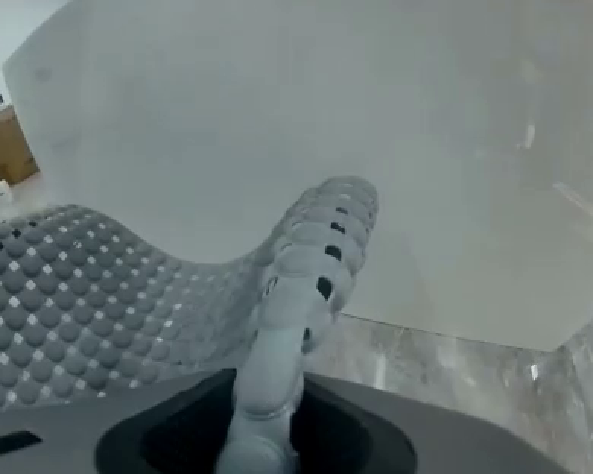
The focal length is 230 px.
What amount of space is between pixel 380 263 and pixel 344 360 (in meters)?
0.172

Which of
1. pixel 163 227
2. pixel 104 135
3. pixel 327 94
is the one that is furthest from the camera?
pixel 163 227

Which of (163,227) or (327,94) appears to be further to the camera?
(163,227)

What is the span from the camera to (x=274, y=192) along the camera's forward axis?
1.052 feet

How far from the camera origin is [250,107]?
0.262 m

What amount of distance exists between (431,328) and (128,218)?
0.662 m

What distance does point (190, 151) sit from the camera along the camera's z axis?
30.2 cm

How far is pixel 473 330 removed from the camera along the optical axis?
380 mm

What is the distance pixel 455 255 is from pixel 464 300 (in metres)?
0.101

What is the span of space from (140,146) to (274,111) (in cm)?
22.4

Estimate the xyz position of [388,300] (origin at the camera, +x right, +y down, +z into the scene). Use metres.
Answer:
(0.166, 0.109, 0.391)

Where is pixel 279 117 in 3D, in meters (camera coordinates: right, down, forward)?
(-0.018, -0.145, 0.265)

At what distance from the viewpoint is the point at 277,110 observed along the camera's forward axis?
0.260 meters

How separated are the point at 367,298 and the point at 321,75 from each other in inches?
13.64

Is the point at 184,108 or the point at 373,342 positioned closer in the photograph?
the point at 184,108

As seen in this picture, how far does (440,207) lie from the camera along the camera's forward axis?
28.9 centimetres

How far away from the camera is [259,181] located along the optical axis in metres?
0.315

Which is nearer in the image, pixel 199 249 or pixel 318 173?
pixel 318 173

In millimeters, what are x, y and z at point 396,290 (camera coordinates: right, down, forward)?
(173, 90, 378)

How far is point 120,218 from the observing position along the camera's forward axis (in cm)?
41.9

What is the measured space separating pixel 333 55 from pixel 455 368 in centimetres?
51.6

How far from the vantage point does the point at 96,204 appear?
41.3 centimetres

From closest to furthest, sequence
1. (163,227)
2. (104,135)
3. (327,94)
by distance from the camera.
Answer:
(327,94)
(104,135)
(163,227)
